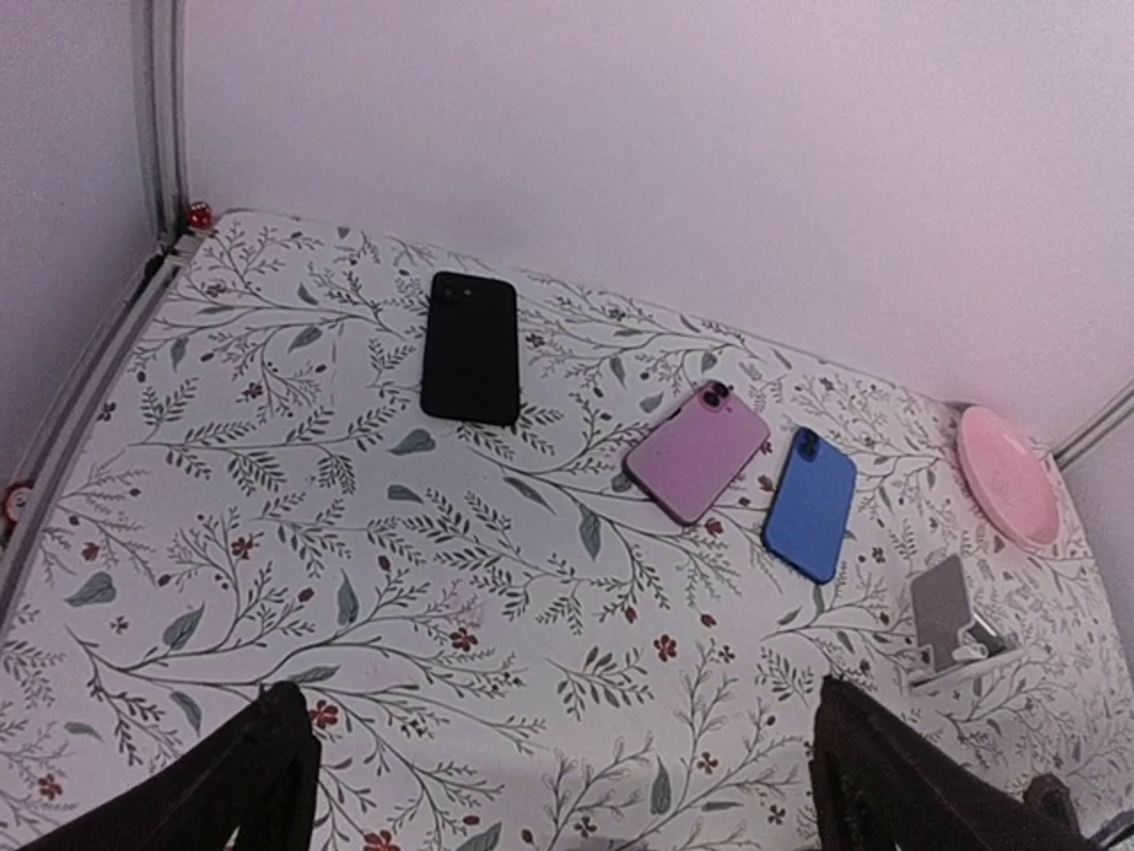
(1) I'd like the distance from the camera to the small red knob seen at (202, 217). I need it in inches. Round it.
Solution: I'd say 18 inches.
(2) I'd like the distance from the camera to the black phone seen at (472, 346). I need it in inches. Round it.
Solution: I'd say 18 inches.
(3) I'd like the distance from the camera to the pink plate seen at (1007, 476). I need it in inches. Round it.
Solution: I'd say 24 inches.
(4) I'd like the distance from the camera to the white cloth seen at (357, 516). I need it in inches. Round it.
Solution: I'd say 14 inches.
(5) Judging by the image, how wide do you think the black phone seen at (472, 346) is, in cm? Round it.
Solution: I'd put it at 7 centimetres.
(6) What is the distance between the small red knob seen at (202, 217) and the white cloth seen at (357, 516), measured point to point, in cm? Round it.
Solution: They're about 34 centimetres apart.
